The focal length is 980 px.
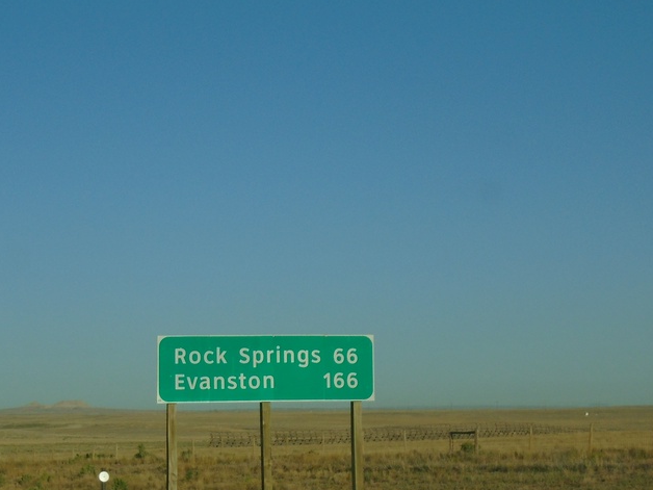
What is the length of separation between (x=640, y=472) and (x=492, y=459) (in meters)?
8.51

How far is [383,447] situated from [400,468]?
24396mm

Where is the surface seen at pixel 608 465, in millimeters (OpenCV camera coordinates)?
(10111, 7936, 35517)

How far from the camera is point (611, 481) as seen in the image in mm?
31534

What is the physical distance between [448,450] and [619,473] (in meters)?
17.5

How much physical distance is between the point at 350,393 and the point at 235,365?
2088 mm

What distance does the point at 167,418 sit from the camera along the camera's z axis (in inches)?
702

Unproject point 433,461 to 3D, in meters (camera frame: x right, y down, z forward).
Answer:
(4.54, 9.24, 41.73)

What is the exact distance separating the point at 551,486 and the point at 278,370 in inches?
677

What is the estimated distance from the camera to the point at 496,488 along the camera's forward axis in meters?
31.8

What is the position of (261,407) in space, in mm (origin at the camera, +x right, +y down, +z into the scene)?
(-1220, 3053, 18241)

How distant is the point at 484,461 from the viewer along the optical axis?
40.2 metres

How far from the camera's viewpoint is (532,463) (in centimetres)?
3792

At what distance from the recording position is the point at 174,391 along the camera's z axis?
54.8 ft

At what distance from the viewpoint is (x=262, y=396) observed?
55.3ft

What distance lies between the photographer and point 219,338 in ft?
55.9

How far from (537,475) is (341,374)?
1940 centimetres

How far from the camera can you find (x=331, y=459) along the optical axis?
45164mm
